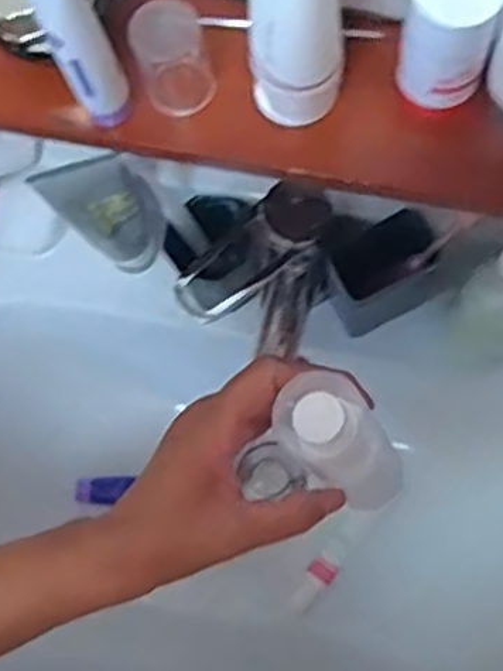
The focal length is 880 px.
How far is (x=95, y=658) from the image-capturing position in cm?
71.9

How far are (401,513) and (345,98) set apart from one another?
1.308ft

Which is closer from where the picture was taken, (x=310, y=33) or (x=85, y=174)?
(x=310, y=33)

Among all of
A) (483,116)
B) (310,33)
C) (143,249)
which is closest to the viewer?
(310,33)

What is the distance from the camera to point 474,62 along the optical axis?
35.0 cm

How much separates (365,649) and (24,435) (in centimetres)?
31.9

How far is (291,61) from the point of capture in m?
0.35

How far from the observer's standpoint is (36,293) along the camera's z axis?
0.69 metres

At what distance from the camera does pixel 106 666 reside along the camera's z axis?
2.358ft

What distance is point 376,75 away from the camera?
409 mm

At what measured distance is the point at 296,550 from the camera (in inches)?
28.84

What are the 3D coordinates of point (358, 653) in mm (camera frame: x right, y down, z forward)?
(86, 254, 696)

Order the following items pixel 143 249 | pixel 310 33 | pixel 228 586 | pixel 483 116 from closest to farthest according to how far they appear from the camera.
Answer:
pixel 310 33
pixel 483 116
pixel 143 249
pixel 228 586

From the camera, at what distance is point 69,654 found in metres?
0.72

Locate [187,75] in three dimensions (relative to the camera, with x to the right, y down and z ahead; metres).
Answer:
(-0.028, -0.116, 0.395)

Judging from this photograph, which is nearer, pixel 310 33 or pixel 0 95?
pixel 310 33

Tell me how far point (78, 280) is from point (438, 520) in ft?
1.13

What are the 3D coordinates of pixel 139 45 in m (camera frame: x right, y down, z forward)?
(-0.046, -0.121, 0.369)

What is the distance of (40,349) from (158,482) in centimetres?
33.2

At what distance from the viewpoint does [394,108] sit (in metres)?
0.41

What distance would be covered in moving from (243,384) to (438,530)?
36.0cm

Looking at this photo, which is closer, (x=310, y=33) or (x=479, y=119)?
(x=310, y=33)

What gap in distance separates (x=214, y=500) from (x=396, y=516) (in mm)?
354
